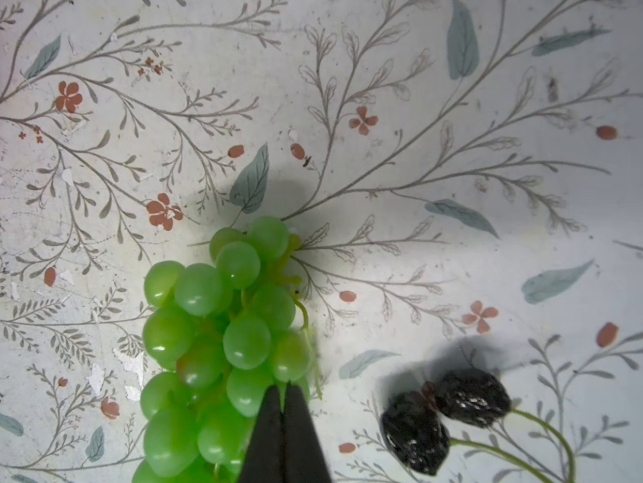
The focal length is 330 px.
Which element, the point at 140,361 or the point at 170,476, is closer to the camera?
the point at 170,476

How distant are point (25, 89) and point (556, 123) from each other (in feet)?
0.85

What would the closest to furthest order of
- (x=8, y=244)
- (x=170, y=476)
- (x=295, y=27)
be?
(x=170, y=476) → (x=295, y=27) → (x=8, y=244)

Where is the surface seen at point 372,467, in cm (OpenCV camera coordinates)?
(2.5, 11.1, 18.4)

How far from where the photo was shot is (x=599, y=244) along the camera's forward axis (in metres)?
0.16

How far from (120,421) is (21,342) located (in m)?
0.07

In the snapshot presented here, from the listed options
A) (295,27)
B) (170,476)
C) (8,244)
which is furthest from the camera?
(8,244)

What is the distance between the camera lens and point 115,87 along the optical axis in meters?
0.15

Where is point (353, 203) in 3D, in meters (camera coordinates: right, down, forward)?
(0.014, -0.018, 0.159)

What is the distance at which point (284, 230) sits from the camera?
5.51 inches

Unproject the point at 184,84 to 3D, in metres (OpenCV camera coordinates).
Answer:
(-0.068, -0.073, 0.150)

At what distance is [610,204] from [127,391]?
10.12 inches

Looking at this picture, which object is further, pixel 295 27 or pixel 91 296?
pixel 91 296

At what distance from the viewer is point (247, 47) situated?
14.6cm

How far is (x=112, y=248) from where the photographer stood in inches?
6.56

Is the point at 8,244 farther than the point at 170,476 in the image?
Yes

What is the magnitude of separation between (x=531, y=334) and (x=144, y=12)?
23.5 centimetres

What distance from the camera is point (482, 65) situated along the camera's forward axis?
14.6 centimetres

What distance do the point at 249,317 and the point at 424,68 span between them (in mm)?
126

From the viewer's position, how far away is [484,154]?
0.15 m

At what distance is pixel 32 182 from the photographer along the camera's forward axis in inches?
6.34

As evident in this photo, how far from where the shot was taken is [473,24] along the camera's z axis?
14.3 cm

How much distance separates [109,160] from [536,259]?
21.4cm
